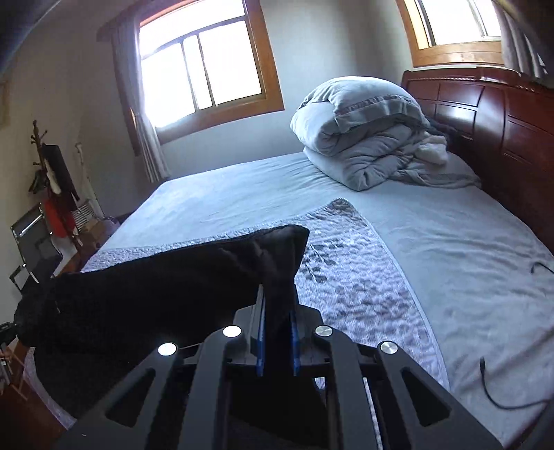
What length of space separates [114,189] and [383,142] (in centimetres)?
306.7

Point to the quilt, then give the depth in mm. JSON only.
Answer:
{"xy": [346, 276], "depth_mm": 453}

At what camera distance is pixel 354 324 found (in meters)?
0.346

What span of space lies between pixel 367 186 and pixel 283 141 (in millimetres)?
1440

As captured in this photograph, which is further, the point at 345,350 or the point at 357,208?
the point at 357,208

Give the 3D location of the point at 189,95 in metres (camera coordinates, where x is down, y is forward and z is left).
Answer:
(-1.532, 1.823, 0.953)

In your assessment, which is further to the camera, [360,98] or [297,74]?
[297,74]

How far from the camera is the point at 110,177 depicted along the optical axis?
2130 millimetres

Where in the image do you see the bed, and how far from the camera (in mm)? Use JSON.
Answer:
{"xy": [449, 249], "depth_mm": 420}

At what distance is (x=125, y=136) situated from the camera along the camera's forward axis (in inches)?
74.15

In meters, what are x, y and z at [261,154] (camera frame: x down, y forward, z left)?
(-0.827, 2.074, 0.158)

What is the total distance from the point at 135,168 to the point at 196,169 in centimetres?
87.1

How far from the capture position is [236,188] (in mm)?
1149

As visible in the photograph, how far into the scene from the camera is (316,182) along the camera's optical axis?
992mm

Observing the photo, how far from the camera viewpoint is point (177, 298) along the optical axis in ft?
0.479

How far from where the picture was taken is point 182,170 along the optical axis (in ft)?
7.042

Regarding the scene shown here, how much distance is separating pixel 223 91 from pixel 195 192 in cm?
137.0

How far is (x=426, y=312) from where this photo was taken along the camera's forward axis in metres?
0.313

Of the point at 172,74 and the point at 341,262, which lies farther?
the point at 172,74
